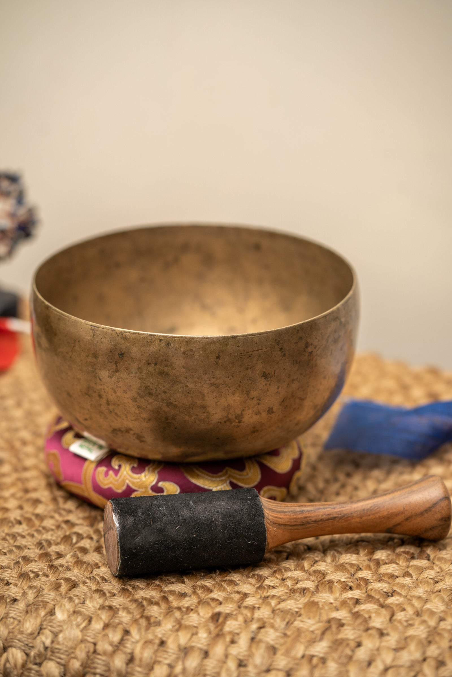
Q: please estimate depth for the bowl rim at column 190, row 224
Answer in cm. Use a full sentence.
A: The camera is separated from the bowl rim at column 190, row 224 by 59.5 centimeters.
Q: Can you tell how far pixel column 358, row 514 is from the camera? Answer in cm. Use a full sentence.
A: The distance between the lens and pixel column 358, row 514 is 46.4 centimeters.
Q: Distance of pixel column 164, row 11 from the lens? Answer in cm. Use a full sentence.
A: Pixel column 164, row 11 lies at roughly 76.3 centimeters from the camera.
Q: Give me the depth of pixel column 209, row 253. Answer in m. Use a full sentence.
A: The depth of pixel column 209, row 253 is 0.604 meters.
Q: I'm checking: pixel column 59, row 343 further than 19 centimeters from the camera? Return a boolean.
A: True
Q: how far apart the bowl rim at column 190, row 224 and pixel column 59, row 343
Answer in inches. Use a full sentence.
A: Taking depth into account, the bowl rim at column 190, row 224 and pixel column 59, row 343 are 6.3 inches apart.
